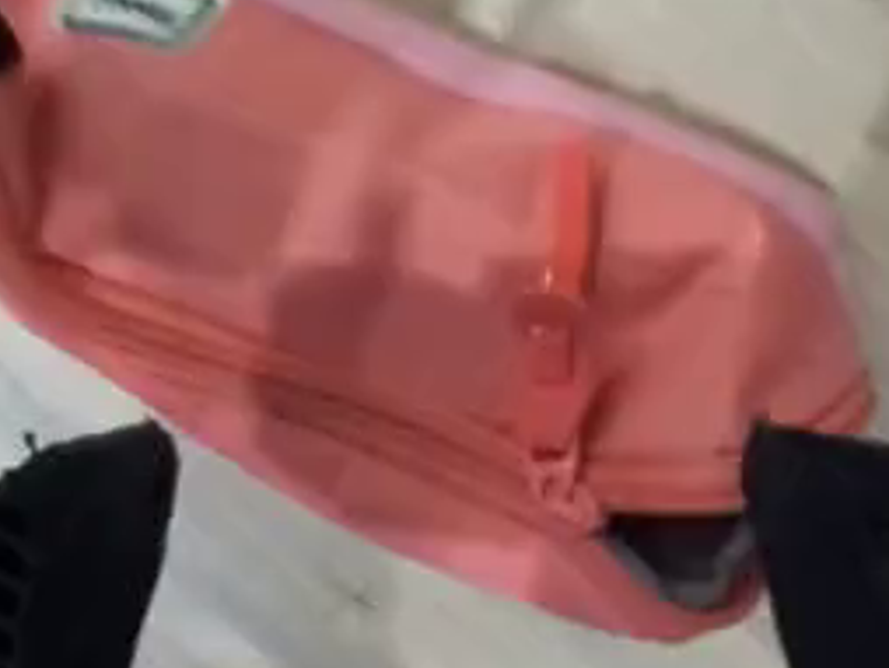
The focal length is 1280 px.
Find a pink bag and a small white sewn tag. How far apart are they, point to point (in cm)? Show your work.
Pink bag: pixel (446, 285), depth ≈ 23.7 cm
Small white sewn tag: pixel (127, 1), depth ≈ 26.2 cm
Gap across the image ≈ 8.8 cm
Depth gap = 26.2 - 23.7 = 2.5 cm
Total distance = √(gap across the image² + depth gap²) = √(8.8² + 2.5²) = 9.1 cm
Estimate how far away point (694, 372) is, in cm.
22.5
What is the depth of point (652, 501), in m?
0.225
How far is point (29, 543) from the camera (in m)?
0.150
